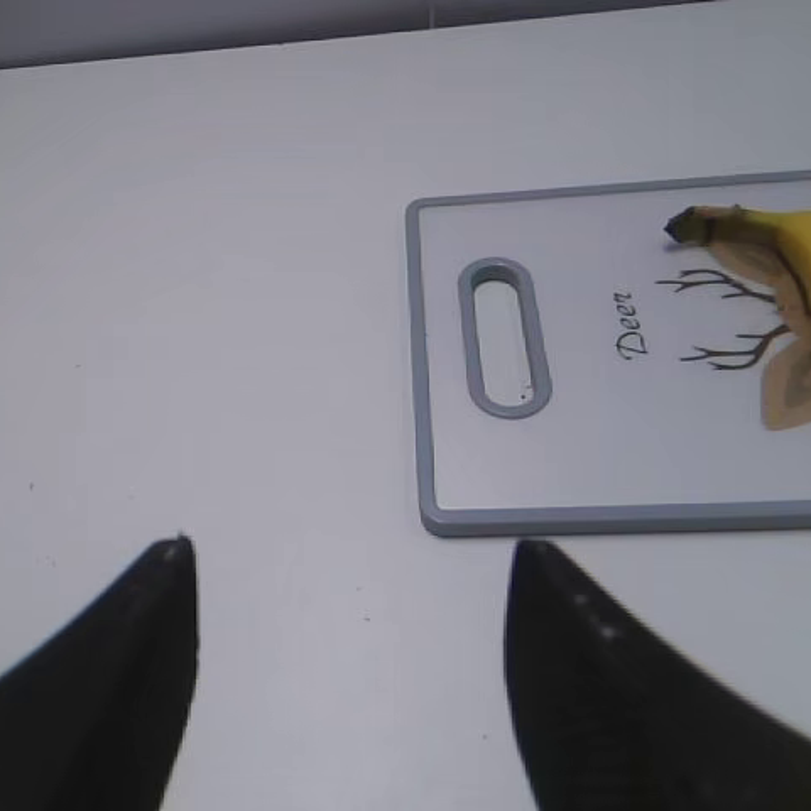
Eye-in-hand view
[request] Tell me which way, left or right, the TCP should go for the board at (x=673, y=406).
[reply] Right.
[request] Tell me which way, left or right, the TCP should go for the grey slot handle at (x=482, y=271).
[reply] Right.
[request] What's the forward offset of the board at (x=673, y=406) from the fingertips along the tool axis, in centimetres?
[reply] 26.4 cm.
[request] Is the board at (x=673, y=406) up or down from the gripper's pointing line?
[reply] Down.
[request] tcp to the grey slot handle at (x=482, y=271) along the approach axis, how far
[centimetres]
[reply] 35.7 cm.
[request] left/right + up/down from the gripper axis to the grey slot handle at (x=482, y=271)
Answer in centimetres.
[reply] Right by 7.9 cm, then down by 3.4 cm.
